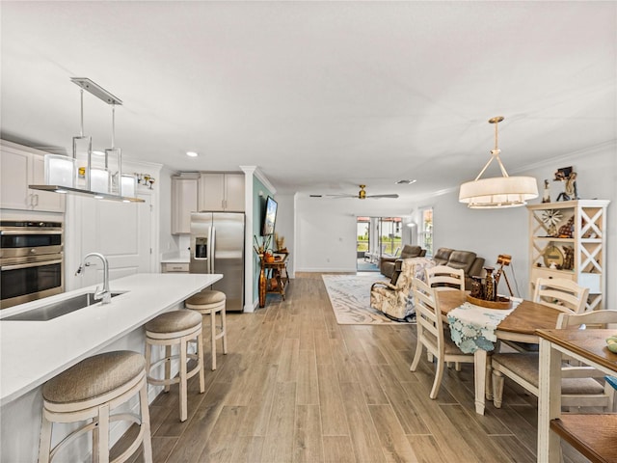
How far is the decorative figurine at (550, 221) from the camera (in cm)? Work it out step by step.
Opposite edges: (552, 209), (552, 236)
Physical size ≈ 37.0 cm
Size in pixels = 236 − 209 = 27 px
Focal length ≈ 260 px
Depth = focal length × physical size ÷ size in pixels = 260 × 37.0 ÷ 27 = 356.3 cm
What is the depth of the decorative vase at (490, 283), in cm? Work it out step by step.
Opposite edges: (490, 267), (490, 301)
Physical size ≈ 32.1 cm
Size in pixels = 301 − 267 = 34 px
Depth = focal length × physical size ÷ size in pixels = 260 × 32.1 ÷ 34 = 245.5 cm
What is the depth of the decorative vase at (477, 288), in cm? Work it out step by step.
Opposite edges: (477, 276), (477, 298)
Physical size ≈ 21.4 cm
Size in pixels = 298 − 276 = 22 px
Depth = focal length × physical size ÷ size in pixels = 260 × 21.4 ÷ 22 = 252.9 cm
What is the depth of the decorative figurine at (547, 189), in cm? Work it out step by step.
Opposite edges: (546, 179), (546, 202)
Physical size ≈ 34.5 cm
Size in pixels = 202 − 179 = 23 px
Depth = focal length × physical size ÷ size in pixels = 260 × 34.5 ÷ 23 = 390.0 cm
